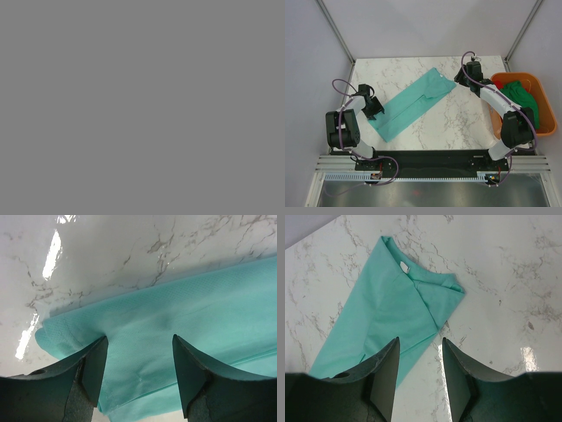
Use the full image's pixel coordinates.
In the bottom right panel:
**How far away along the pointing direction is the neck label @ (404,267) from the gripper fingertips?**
about 8.1 inches

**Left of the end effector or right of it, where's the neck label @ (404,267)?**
left

